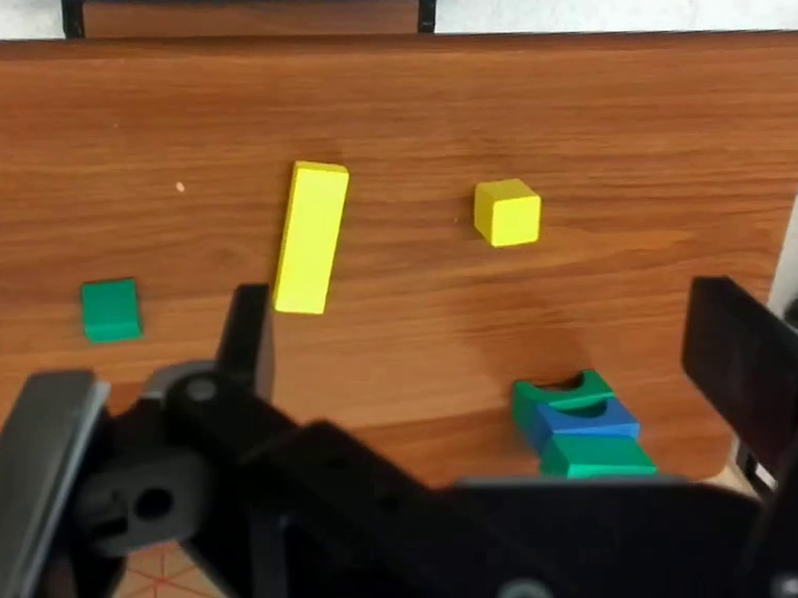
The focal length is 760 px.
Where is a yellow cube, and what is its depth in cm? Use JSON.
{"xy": [509, 215], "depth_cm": 42.7}
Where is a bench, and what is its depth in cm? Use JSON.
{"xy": [0, 192], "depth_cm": 41.3}
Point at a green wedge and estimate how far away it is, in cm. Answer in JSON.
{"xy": [597, 456], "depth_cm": 45.5}
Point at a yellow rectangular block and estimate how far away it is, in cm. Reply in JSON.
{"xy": [312, 238], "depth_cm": 43.9}
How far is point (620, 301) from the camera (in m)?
0.513
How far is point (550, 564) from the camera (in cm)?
7.6
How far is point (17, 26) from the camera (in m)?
1.002
